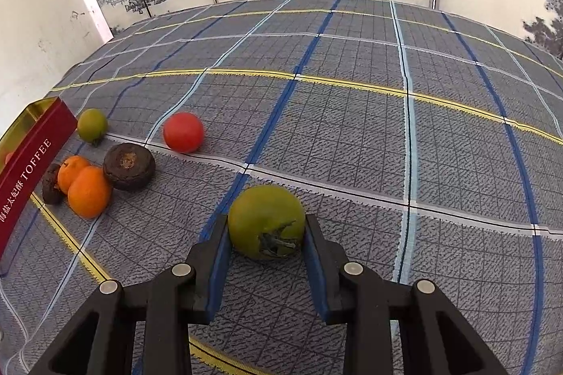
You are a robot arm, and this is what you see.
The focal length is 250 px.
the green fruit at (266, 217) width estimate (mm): 34
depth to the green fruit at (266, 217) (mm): 103
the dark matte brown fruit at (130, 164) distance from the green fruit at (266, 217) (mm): 111
